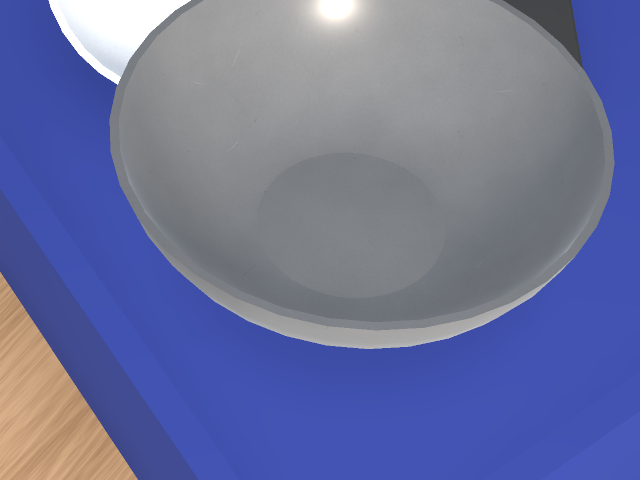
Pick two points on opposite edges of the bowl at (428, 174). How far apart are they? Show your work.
Real size ≈ 15.7 cm
Edges: (117, 174), (612, 174)
Size in the image = 612 - 117 = 495 px
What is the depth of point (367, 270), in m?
0.504
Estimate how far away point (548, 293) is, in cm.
53.4
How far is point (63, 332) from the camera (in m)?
0.465
